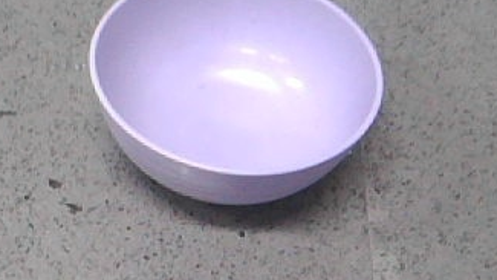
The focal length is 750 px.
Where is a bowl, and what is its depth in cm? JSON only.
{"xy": [237, 81], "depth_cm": 39.7}
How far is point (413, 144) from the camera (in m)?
0.405
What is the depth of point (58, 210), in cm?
36.2
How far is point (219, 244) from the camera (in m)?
0.357
